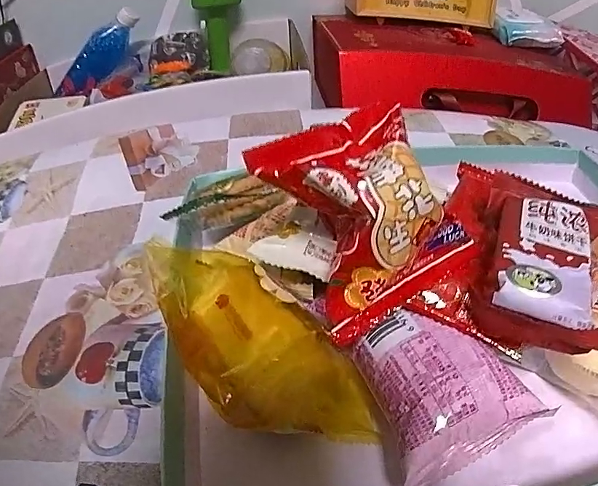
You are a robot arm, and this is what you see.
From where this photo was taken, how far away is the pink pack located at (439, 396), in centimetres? 14.2 centimetres.
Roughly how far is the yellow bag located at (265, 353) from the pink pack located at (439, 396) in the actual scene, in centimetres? 6.4 centimetres.
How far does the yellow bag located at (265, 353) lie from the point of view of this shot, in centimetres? 15.8 centimetres.
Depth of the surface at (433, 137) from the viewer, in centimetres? 36.8 centimetres.
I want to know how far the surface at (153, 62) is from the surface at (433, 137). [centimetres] 43.5 centimetres.
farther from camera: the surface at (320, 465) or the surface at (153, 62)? The surface at (153, 62).
